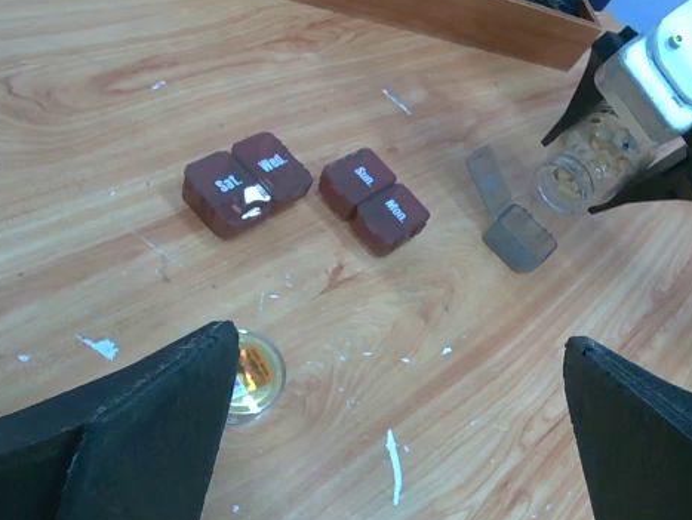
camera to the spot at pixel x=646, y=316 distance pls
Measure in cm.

38.1 cm

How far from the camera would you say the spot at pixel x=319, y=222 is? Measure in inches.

12.8 in

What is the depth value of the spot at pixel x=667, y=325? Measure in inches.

15.1 in

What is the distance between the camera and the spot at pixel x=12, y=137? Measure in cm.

28.9 cm

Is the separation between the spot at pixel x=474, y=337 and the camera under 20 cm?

no

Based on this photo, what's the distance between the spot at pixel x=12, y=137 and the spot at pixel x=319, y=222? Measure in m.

0.152 m

